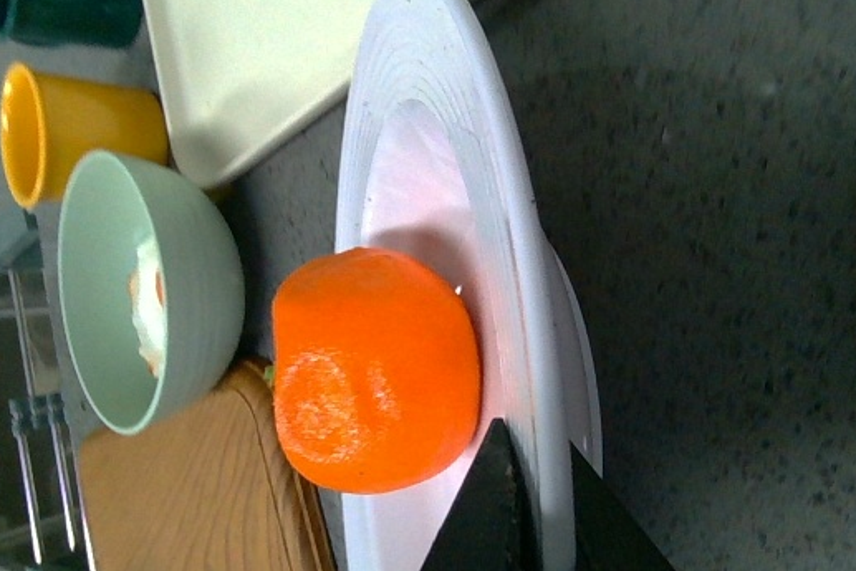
How far back from the lens is the orange? Report lengths in inches. Reply in plain English.

From the viewpoint of this photo, the orange is 5.6 in away.

how wide the orange is? Report lengths in inches. Reply in plain English.

The breadth of the orange is about 1.9 in.

